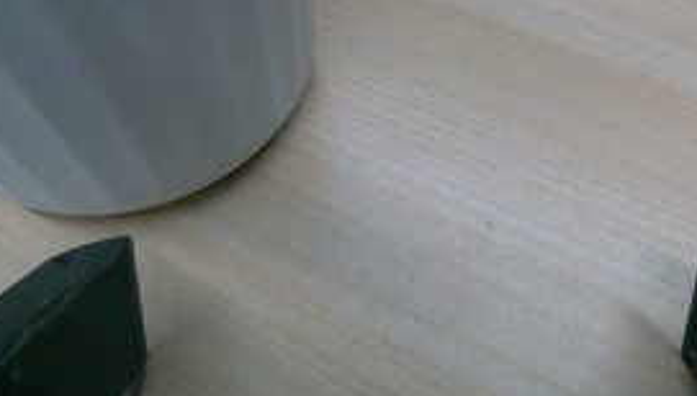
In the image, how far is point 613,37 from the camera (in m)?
0.13

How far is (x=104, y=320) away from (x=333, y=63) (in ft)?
0.27

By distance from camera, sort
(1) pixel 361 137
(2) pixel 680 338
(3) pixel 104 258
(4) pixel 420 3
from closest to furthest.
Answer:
(3) pixel 104 258 < (2) pixel 680 338 < (1) pixel 361 137 < (4) pixel 420 3

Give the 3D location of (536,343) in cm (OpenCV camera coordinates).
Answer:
(3.3, 2.6, 9.7)

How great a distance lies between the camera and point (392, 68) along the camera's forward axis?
0.13m

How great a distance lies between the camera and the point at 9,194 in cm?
10.1

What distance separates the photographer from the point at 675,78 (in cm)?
12.7

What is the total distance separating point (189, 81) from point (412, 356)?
2.30 inches

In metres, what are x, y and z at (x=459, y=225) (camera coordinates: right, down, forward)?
(0.022, 0.005, 0.109)

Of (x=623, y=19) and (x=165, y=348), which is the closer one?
(x=165, y=348)

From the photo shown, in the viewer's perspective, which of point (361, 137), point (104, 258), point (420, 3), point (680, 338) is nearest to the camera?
point (104, 258)

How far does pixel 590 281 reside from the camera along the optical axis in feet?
0.34

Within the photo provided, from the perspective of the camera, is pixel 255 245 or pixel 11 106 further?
pixel 255 245

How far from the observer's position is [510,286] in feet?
0.34

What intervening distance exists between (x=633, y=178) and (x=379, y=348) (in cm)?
6.3

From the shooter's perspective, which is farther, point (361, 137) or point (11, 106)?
point (361, 137)

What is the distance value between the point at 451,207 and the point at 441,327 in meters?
0.03

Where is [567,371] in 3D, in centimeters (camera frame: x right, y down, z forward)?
(3.8, 3.0, 9.4)

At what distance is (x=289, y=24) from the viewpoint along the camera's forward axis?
101 millimetres

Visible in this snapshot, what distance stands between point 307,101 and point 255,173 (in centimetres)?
2.1

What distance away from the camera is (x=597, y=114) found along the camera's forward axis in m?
0.12

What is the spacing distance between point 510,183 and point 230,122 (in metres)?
0.06

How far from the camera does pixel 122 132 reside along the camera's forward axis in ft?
0.29
